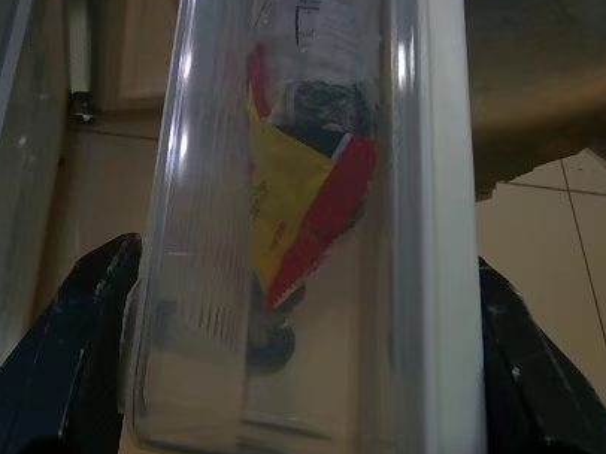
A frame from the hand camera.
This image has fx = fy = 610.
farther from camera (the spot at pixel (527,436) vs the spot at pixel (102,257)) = The spot at pixel (102,257)
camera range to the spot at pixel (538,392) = 7.1 cm
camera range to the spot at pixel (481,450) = 7.2 cm
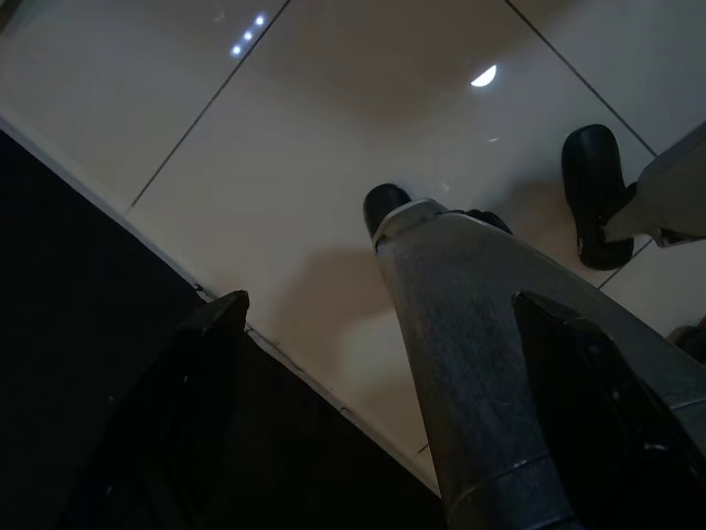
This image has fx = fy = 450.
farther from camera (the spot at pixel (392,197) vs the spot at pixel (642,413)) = The spot at pixel (392,197)
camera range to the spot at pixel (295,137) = 60.0 cm
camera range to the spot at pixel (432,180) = 59.6 cm
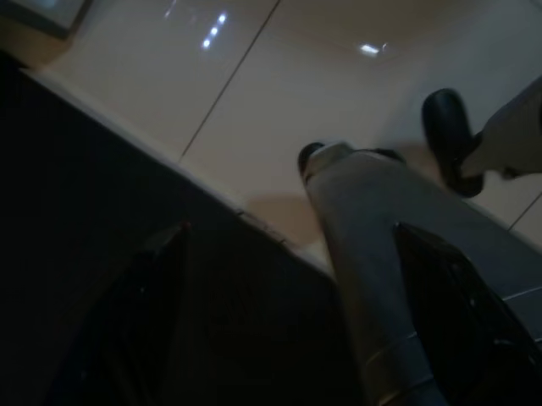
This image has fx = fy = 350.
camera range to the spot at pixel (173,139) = 63.2 cm
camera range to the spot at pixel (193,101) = 61.6 cm
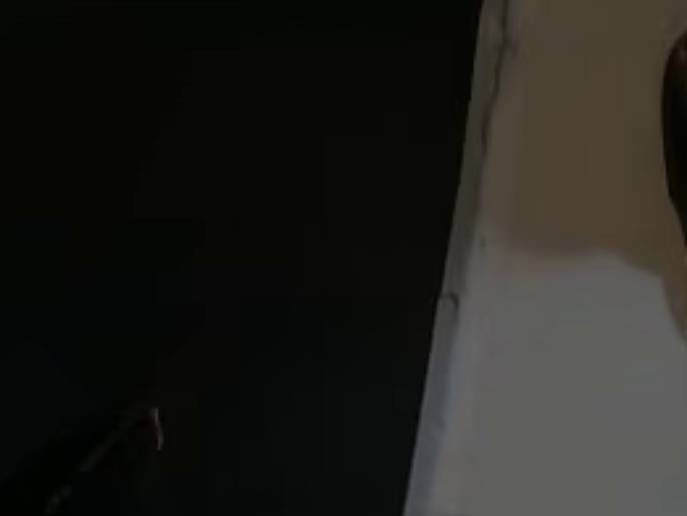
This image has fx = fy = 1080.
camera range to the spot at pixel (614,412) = 59.1 cm
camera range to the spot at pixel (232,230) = 56.0 cm
